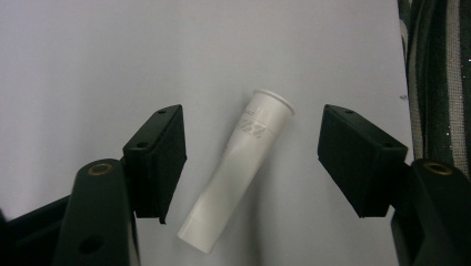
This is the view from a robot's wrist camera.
| the white plastic tube size along longest axis | 0.090 m |
| range to the white plastic tube | 0.128 m |
| width of the white plastic tube in scene | 0.020 m |
